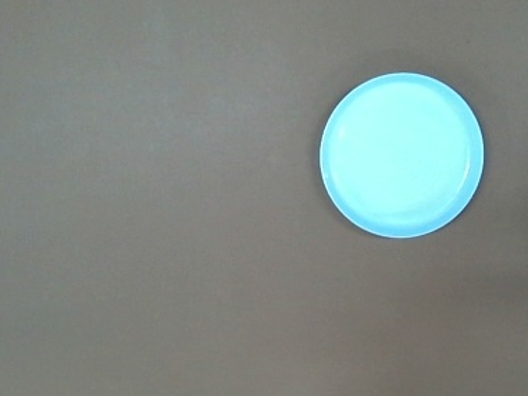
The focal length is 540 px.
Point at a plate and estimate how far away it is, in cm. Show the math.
Pixel: (402, 143)
Opposite edges: (320, 154), (484, 154)
Apparent span = 484 − 320 = 164 px
Physical span ≈ 18.6 cm
Depth = focal length × physical span / apparent span = 540 × 18.6 / 164 = 61.2 cm
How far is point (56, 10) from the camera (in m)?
0.61
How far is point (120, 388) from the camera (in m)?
0.70
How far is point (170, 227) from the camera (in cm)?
65.4
